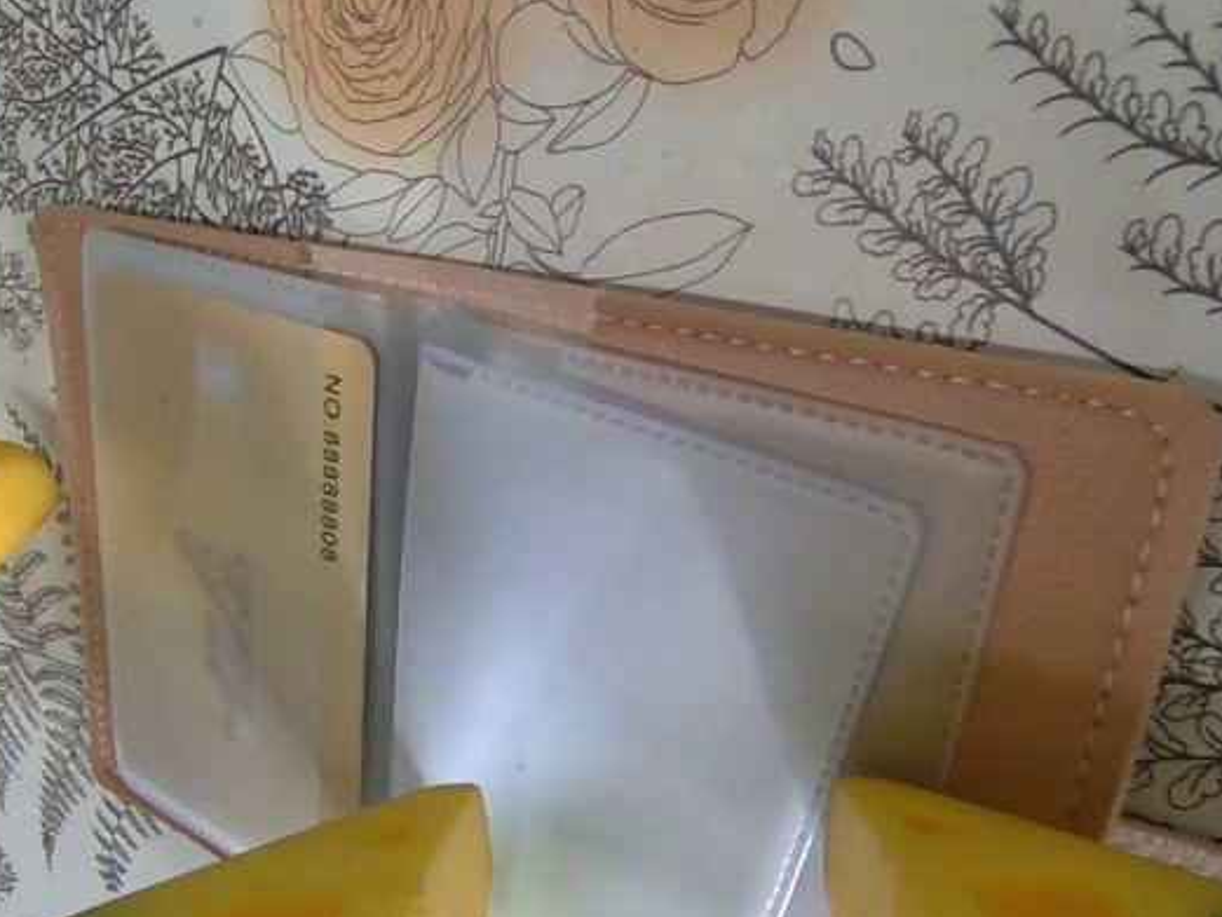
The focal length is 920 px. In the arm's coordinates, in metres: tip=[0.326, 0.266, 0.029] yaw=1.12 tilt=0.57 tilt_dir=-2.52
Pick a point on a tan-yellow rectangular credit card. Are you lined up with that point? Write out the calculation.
Tan-yellow rectangular credit card: pixel (228, 409)
Where the gripper would land: (707, 779)
Error right in the image ~ -0.076 m
Error up in the image ~ 0.039 m
Image right, in the arm's axes = (cos(yaw), sin(yaw)) = (cos(1.12), sin(1.12)) = (0.436, 0.900)
Image up, in the arm's axes = (-sin(yaw), cos(yaw)) = (-0.900, 0.436)
Move = error right * image right + error up * image up = -0.076 * (0.436, 0.900) + 0.039 * (-0.900, 0.436) = (-0.068, -0.051) m
Target = tip + move = (0.326, 0.266) + (-0.068, -0.051) = (0.258, 0.215) m
Distance to move = sqrt((-0.068)**2 + (-0.051)**2) = 0.085 m
Lined up (within 0.02 m)? 0.085 >= 0.02, so no
